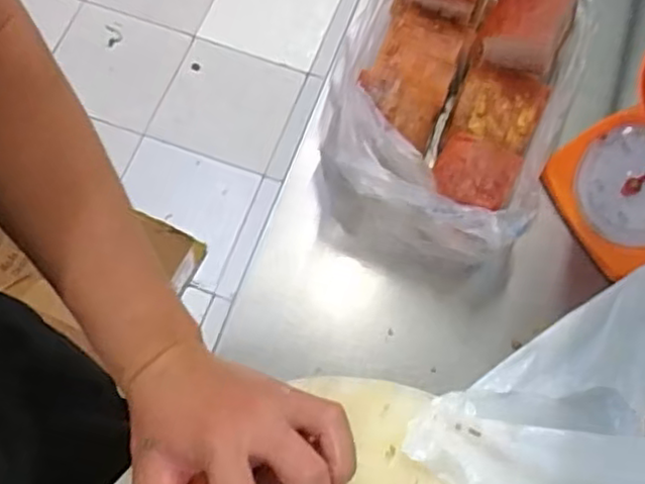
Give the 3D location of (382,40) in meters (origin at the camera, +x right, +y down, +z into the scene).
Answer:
(0.057, -0.191, 0.658)

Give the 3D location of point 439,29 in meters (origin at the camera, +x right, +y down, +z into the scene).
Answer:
(0.110, -0.200, 0.649)

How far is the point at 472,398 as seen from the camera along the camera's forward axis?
19.19 inches

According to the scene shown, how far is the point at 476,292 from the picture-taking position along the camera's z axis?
2.045 ft

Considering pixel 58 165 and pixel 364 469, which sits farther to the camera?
pixel 364 469

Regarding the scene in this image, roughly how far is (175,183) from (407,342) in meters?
0.948

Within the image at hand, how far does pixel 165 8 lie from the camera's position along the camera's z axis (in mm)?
1723

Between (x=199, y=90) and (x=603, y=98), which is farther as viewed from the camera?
(x=199, y=90)

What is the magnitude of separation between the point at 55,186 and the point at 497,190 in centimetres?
35.4

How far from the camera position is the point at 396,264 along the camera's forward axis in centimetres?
63.4

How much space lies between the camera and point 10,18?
0.393 meters

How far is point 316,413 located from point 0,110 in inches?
9.91

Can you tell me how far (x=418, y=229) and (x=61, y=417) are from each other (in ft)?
1.063

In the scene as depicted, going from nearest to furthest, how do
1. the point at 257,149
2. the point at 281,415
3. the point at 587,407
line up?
the point at 281,415, the point at 587,407, the point at 257,149

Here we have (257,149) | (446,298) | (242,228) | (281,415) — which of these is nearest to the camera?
(281,415)

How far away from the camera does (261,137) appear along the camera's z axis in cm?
160.5

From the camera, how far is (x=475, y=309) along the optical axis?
623mm

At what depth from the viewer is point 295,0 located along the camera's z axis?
1.675 m

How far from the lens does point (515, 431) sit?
0.467m

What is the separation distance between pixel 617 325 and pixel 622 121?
0.184m

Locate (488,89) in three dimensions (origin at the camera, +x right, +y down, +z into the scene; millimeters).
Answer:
(151, -139, 630)

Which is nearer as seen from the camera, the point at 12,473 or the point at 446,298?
the point at 12,473

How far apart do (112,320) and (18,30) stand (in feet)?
0.589
